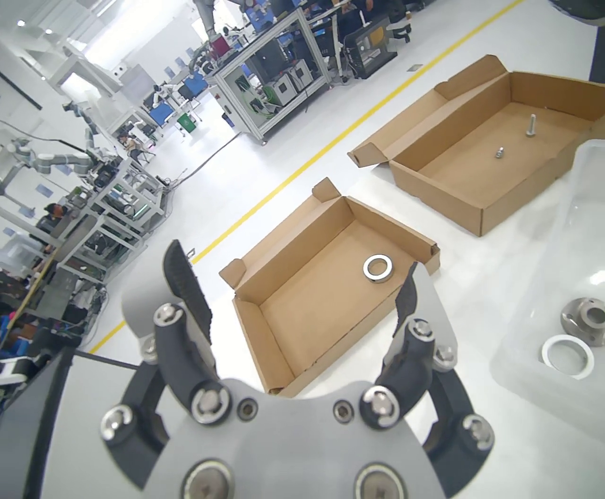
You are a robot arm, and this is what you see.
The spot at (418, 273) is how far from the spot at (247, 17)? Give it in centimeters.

397.5

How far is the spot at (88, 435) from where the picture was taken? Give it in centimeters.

41.6

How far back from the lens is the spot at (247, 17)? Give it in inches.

104.4

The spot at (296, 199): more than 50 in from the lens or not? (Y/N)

Y

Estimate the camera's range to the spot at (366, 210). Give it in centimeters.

42.1

